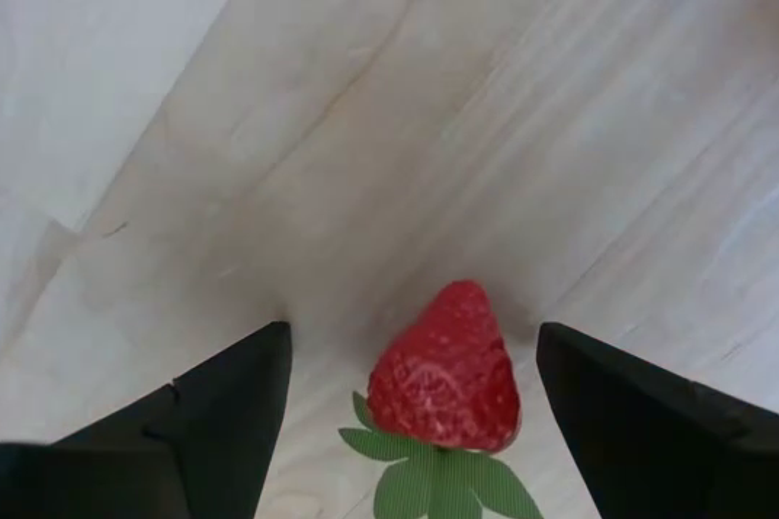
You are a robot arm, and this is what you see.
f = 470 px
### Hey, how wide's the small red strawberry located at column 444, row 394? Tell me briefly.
Close to 1 inch.

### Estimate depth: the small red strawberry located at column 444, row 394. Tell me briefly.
Roughly 4 inches.

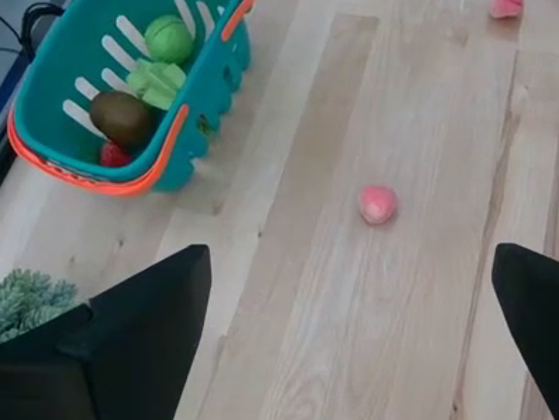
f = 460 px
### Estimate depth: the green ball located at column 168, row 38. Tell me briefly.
Roughly 18 inches.

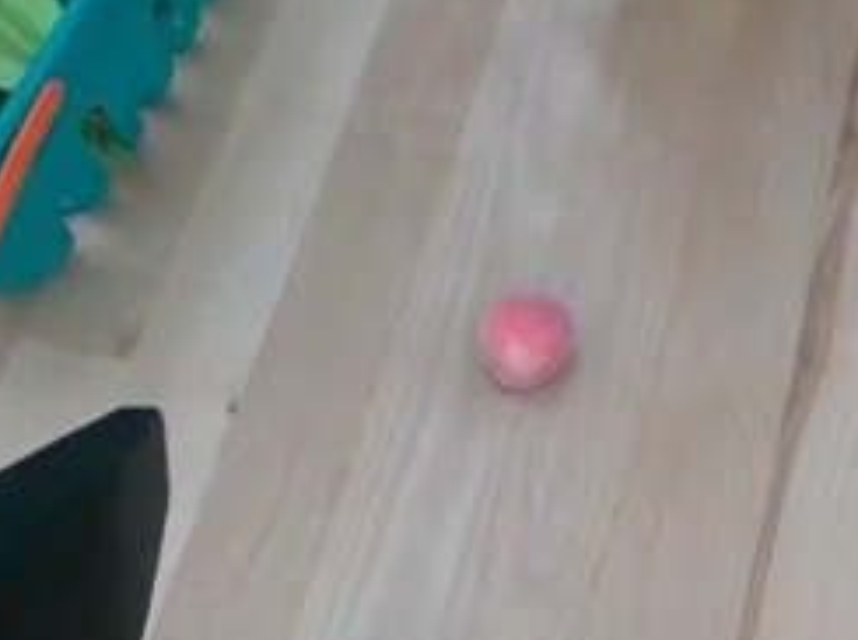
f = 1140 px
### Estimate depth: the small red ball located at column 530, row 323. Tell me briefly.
Roughly 15 inches.

